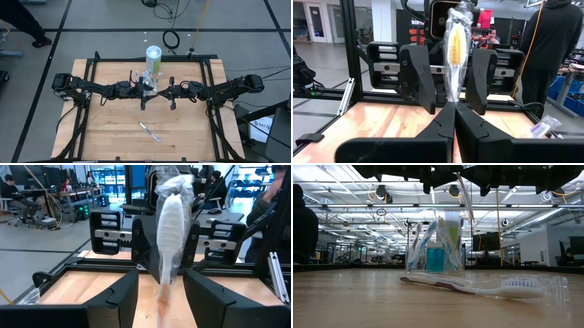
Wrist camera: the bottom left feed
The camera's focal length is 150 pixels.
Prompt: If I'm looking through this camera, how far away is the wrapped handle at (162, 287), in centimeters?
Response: 10.4

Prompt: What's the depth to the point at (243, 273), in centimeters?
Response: 52.2

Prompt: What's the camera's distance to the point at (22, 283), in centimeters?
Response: 184.5

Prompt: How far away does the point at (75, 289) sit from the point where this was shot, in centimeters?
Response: 48.1

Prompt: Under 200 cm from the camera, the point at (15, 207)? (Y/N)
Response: N

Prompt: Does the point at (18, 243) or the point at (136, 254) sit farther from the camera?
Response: point at (18, 243)

